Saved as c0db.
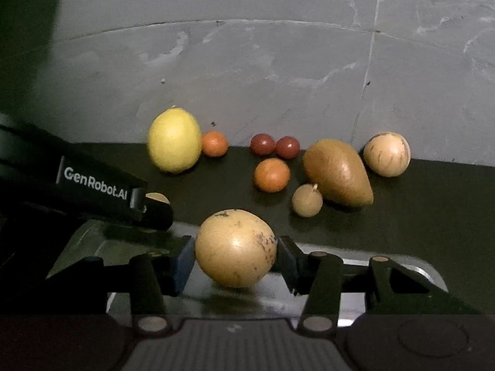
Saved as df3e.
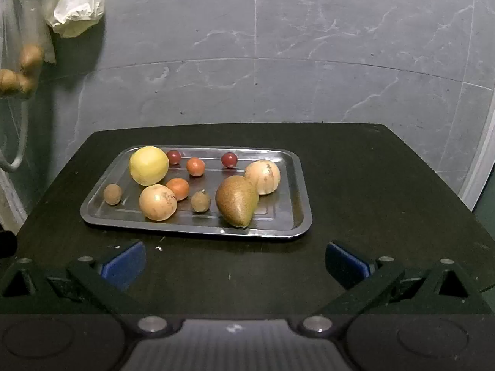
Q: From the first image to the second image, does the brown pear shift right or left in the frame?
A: left
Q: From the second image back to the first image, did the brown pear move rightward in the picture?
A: yes
